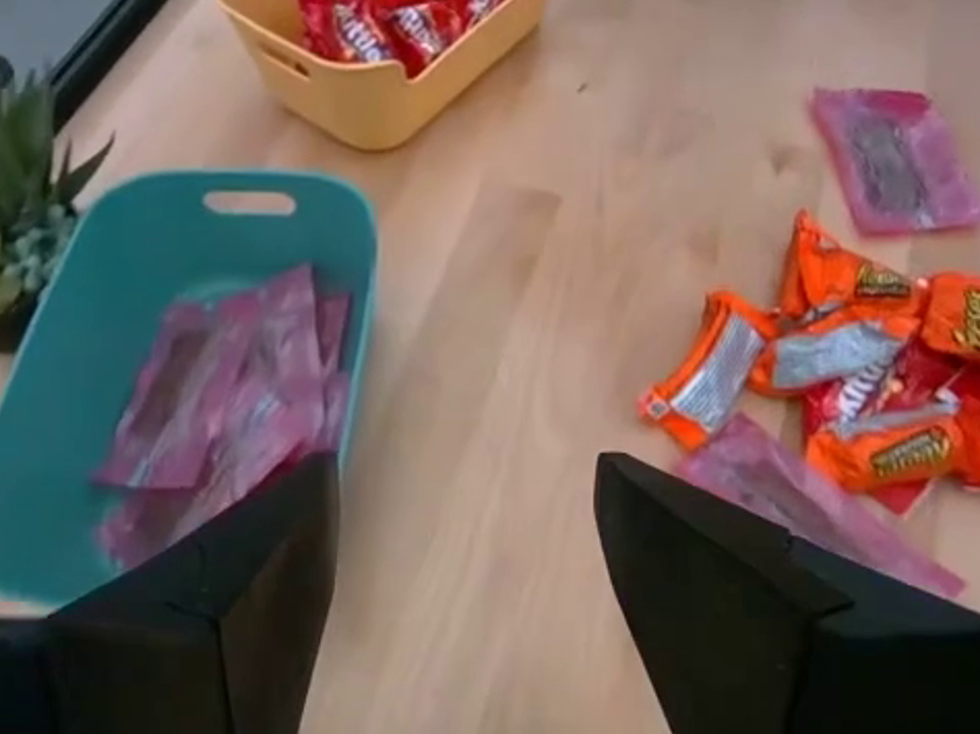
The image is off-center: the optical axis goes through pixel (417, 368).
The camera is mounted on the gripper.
### Please determine the vector pointing from the gripper's fingertips to the red pack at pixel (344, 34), with components in centimetres along the camera axes (x right, y down, z forward).
[-5.6, -22.8, 30.8]

